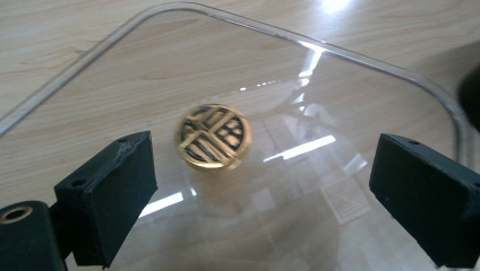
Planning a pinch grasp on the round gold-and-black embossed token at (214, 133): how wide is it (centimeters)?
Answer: 3.2 centimeters.
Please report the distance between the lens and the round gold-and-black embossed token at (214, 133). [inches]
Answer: 4.3 inches.
